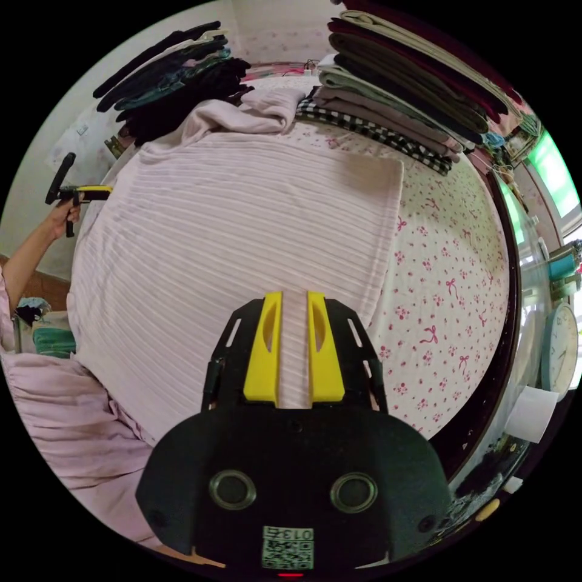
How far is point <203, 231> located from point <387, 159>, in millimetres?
Estimated: 348mm.

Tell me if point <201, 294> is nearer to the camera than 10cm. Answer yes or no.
no

